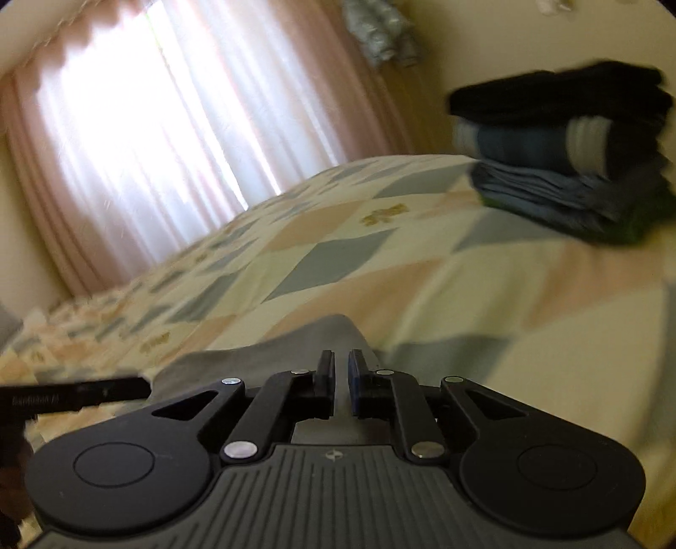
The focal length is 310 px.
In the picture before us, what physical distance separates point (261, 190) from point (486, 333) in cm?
186.0

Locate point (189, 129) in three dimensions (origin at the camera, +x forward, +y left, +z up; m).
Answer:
(1.615, 0.904, 0.968)

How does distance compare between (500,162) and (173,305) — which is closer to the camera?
(500,162)

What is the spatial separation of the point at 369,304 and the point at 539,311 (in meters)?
0.171

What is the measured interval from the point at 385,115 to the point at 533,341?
6.447 feet

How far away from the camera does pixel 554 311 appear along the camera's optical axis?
0.210 m

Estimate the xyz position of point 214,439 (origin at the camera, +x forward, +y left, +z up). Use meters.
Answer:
(0.067, 0.030, -0.037)

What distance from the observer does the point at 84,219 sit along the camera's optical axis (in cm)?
163.0

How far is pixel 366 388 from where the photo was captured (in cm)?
9.5

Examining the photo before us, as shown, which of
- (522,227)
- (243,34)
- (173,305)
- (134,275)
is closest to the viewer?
(522,227)

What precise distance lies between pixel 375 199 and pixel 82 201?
211.0cm

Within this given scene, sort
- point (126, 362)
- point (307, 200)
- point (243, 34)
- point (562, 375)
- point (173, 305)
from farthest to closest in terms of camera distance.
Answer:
point (243, 34) > point (307, 200) > point (173, 305) > point (126, 362) > point (562, 375)

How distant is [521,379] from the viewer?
17.7cm

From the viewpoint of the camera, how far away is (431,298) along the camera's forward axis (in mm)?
294

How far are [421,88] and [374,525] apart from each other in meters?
2.264

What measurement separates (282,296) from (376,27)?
5.586 feet

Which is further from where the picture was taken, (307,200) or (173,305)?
(307,200)

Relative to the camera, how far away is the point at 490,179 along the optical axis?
390mm

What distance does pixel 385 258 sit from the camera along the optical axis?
1.325ft

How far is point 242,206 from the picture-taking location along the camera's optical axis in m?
1.885

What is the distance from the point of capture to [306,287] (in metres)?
0.432

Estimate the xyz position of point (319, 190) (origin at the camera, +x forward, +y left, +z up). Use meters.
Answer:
(1.076, 0.061, 0.339)
